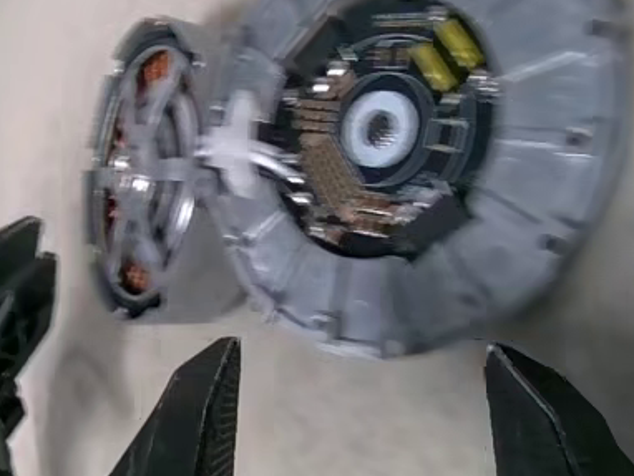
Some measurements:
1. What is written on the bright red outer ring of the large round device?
The outer ring of the large round device is grey, not red, and no writing can be made out on it.
2. I'd like the distance from the camera to the spot seen at [424, 113]. Report lengths in millimetres.
118 millimeters
3. What is the direct line distance between pixel [93, 440] and pixel [148, 118]? Report lengths in millimetres.
152 millimeters
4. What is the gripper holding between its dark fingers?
Nothing that can be seen
5. What's the depth of pixel [148, 118] in this frame? Report lengths in millimetres.
179 millimeters
6. Tell me how far into the scene pixel [9, 244] sits, measured from the camera. Report lengths in millimetres.
232 millimeters
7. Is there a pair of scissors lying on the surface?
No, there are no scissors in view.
